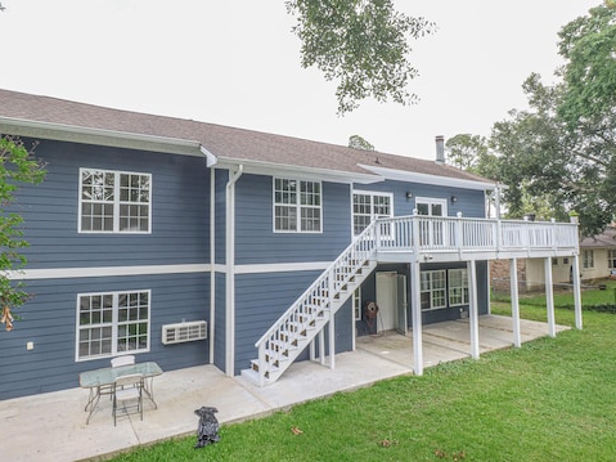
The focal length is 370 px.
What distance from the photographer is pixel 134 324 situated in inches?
295

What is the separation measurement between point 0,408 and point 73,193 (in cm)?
386

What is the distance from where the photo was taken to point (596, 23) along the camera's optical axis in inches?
573

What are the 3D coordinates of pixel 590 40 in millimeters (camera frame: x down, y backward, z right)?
(-6716, -13345, 9948)

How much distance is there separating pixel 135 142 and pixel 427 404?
7448 millimetres

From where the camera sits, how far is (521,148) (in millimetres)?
19725

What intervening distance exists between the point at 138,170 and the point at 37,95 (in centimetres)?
342

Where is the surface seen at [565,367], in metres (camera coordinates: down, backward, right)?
(2.94, -8.15, 5.54)

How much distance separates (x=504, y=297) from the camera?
60.6 ft

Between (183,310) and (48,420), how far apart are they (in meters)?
3.02

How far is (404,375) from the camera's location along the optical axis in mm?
7590

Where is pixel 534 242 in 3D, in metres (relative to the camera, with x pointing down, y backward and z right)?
(0.32, -10.44, 6.26)

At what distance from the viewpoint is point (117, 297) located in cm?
734

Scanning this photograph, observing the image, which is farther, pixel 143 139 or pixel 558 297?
pixel 558 297

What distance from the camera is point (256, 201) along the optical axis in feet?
26.4

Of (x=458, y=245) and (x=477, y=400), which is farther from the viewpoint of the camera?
(x=458, y=245)

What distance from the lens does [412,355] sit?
8.97 m

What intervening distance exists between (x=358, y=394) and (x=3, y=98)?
9.10 m

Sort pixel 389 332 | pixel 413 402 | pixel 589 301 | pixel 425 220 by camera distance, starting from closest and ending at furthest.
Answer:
pixel 413 402
pixel 425 220
pixel 389 332
pixel 589 301

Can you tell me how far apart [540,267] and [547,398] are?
16589mm

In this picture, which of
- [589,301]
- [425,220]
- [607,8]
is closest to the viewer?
[425,220]

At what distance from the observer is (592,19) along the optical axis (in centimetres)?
1474

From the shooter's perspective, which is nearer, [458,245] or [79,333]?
[79,333]
